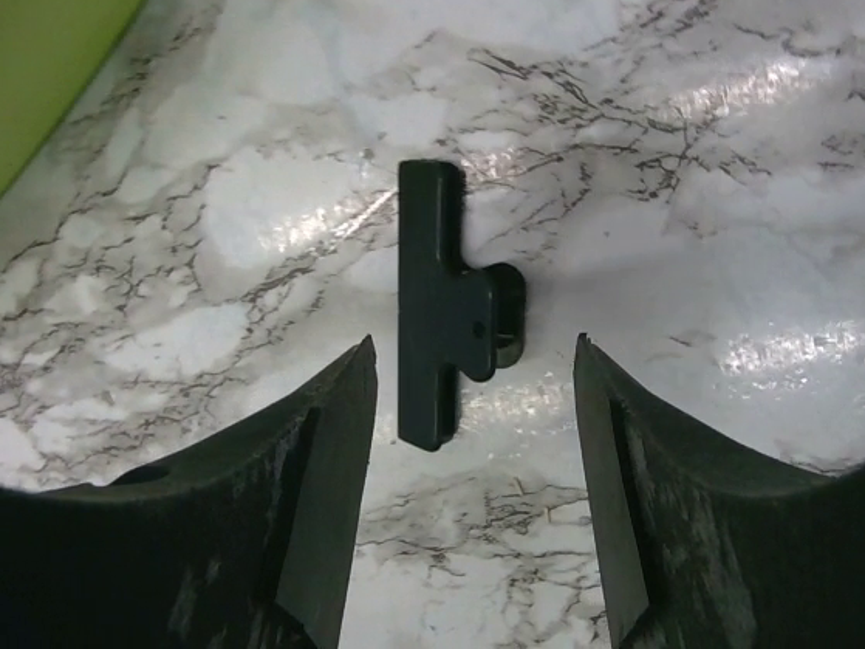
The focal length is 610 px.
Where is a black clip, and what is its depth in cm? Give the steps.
Location: (447, 304)
Edges: (398, 305), (525, 305)
Size in the image = 525 - 398 = 127 px
True size: about 4.4 cm
Distance = focal length * true size / size in the image = 610 * 4.4 / 127 = 21.1 cm
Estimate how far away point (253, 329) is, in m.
0.235
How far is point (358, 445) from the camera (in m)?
0.129
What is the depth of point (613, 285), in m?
0.198
